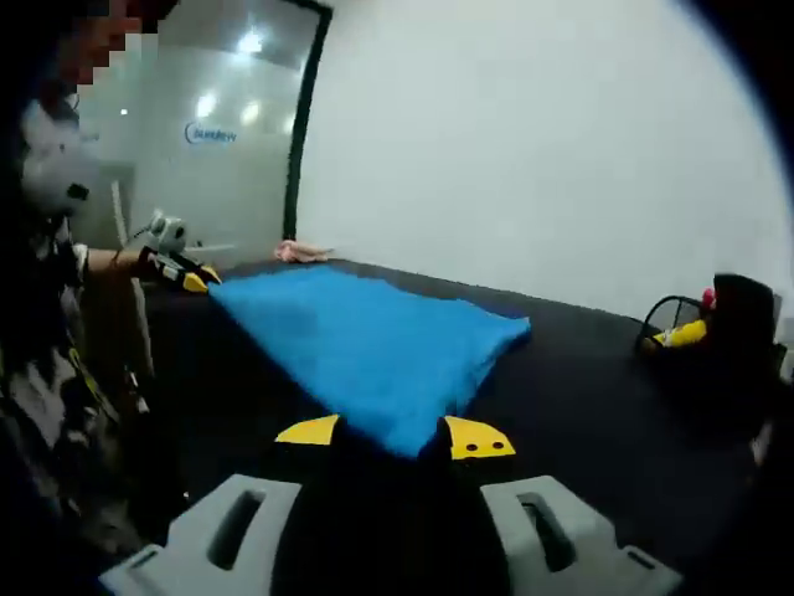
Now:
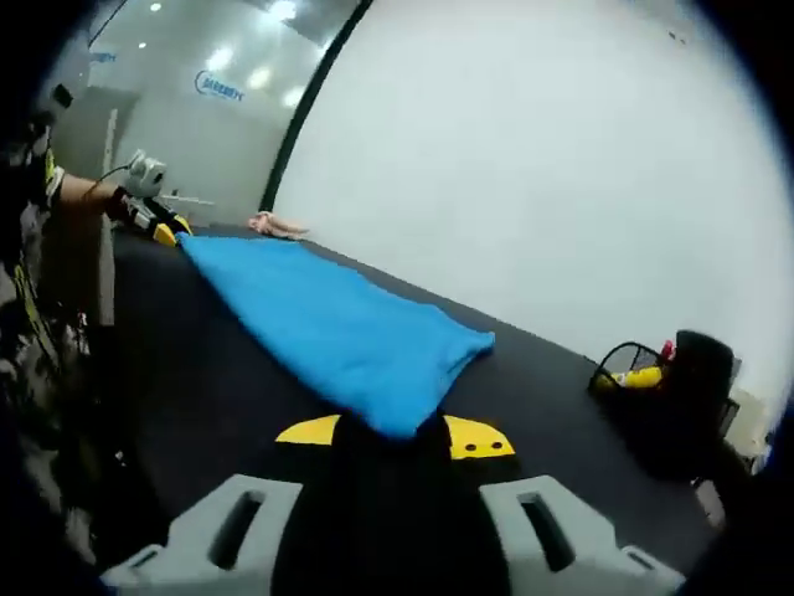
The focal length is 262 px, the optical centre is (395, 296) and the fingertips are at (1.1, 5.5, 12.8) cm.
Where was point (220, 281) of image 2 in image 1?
[249, 321]
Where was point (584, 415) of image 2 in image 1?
[629, 383]
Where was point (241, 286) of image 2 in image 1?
[270, 323]
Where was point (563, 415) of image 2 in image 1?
[605, 387]
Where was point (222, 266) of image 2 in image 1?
[251, 306]
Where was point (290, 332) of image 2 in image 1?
[319, 365]
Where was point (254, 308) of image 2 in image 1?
[283, 342]
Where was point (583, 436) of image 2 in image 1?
[626, 406]
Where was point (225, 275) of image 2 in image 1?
[254, 314]
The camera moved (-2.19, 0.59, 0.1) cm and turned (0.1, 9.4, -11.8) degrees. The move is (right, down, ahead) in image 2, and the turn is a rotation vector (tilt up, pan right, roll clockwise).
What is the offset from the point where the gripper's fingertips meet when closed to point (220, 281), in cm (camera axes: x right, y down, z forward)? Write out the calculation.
In image 1: (249, 321)
Lens distortion: too large to triangulate
Estimated depth: about 23.1 cm
Right of the camera: about -18.4 cm
Down from the camera: about -1.6 cm
From the fingertips = (right, down, depth) - fingertips = (-18.4, -1.6, 23.1) - (1.1, 5.5, 12.8) = (-19.5, -7.1, 10.3) cm
Is that point where the fingertips would close? no
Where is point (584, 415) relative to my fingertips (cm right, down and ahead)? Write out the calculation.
In image 1: (629, 383)
Lens distortion: too large to triangulate
Estimated depth: about 21.6 cm
Right of the camera: about 21.4 cm
Down from the camera: about 13.4 cm
From the fingertips = (right, down, depth) - fingertips = (21.4, 13.4, 21.6) - (1.1, 5.5, 12.8) = (20.3, 7.9, 8.8) cm
Is that point where the fingertips would close? no
